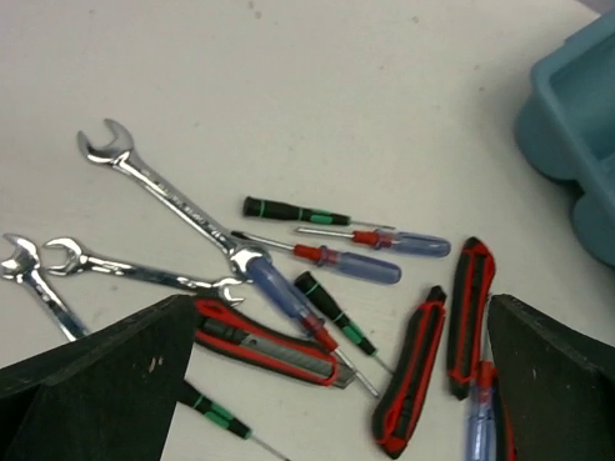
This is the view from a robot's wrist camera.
Input: Gripper needs to go left or right to reach the wrench at 83,260? Tell me briefly.
Output: left
Input: Operator check: the green screwdriver at 190,395 left or right of TCP? Tell me briefly.
Output: I'd say left.
Input: So how far away from us is the wrench at 83,260 in this picture? Tell me briefly.
Output: Somewhere near 36.1 centimeters.
